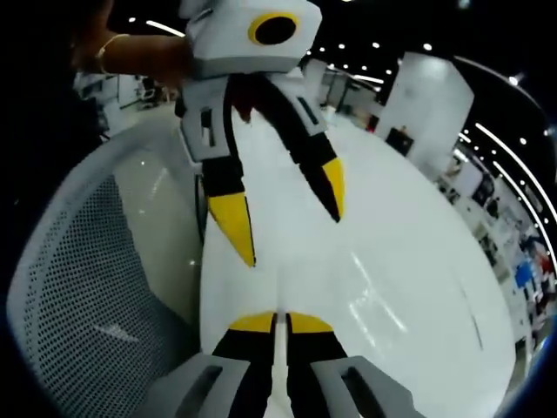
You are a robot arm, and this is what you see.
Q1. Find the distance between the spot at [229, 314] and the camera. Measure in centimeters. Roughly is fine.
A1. 18 centimeters.

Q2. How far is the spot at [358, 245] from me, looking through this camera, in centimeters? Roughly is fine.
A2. 30 centimeters.

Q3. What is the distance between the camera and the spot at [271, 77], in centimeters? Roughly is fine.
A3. 10 centimeters.

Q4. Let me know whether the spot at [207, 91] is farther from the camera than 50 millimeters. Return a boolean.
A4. True

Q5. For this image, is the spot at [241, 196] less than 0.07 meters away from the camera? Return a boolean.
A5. False

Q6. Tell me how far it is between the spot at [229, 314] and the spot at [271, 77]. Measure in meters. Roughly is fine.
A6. 0.22 meters.

